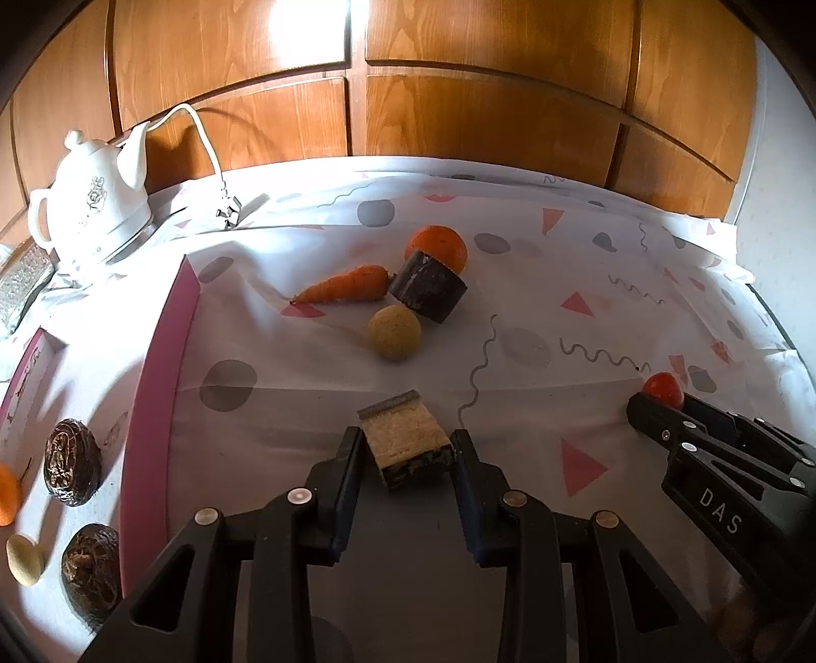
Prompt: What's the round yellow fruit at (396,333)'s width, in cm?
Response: The width across the round yellow fruit at (396,333) works out to 2.6 cm.

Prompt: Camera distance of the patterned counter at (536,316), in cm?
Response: The range from the camera to the patterned counter at (536,316) is 18.2 cm.

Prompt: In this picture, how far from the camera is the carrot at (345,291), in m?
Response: Seen from the camera, the carrot at (345,291) lies at a depth of 0.175 m.

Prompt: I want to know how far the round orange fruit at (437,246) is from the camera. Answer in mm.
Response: The distance between the lens and the round orange fruit at (437,246) is 179 mm.

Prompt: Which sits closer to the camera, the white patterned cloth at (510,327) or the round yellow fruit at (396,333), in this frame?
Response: Between the white patterned cloth at (510,327) and the round yellow fruit at (396,333), the one that comes first in depth is the round yellow fruit.

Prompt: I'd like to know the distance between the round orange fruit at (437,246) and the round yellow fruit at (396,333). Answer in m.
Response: The round orange fruit at (437,246) and the round yellow fruit at (396,333) are 0.069 m apart.

